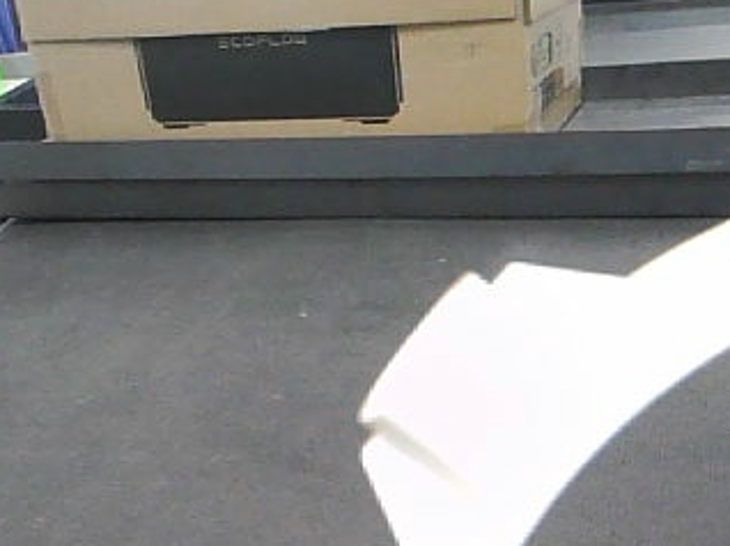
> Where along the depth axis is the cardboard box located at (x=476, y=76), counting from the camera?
0.93 meters, roughly.
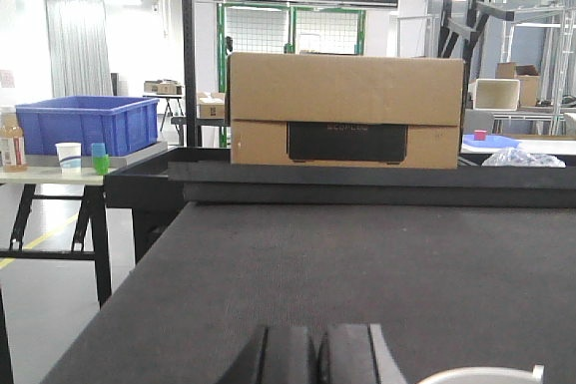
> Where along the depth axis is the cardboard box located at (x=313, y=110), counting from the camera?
0.97 meters, roughly.
